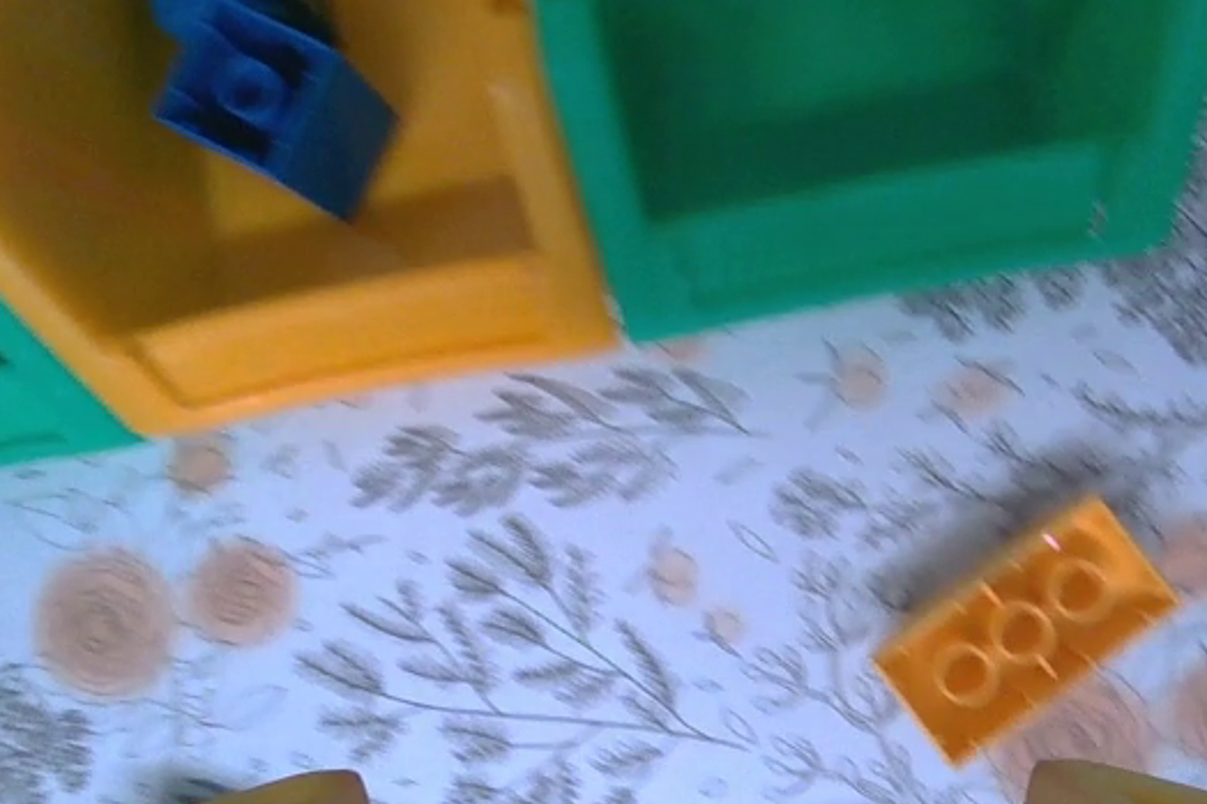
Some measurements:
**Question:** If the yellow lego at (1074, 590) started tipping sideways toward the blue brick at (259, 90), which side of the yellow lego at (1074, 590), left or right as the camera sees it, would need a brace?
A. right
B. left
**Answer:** B

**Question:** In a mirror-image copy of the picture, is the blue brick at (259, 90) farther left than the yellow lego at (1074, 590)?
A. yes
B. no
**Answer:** B

